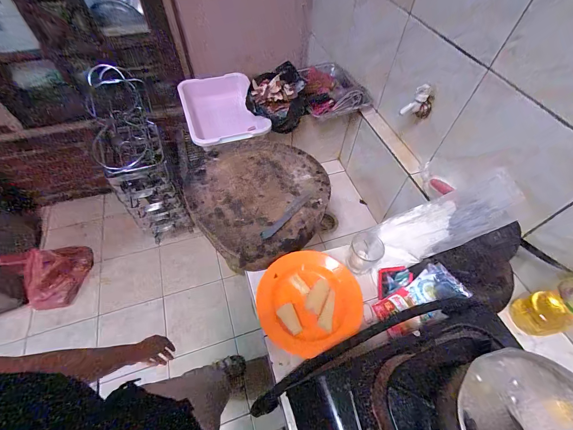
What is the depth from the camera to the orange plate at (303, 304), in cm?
56.7
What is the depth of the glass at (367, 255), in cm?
60.0
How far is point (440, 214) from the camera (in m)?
0.510
